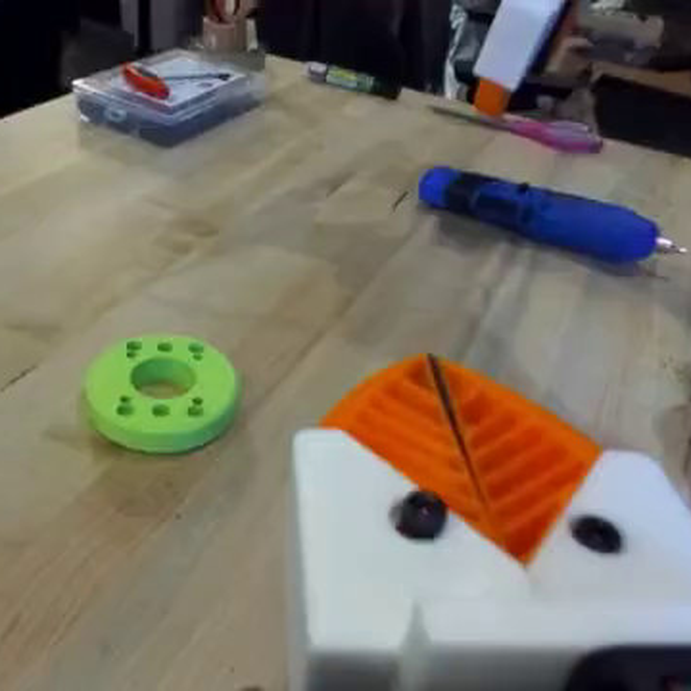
Operator: What's the distance from my viewpoint to the screwdriver?
Robot: 60.2 centimeters
Operator: Would you mind estimating how wide the screwdriver is?
Robot: 4.5 centimeters
Operator: how long is the thing, the screwdriver
Robot: 24.6 centimeters
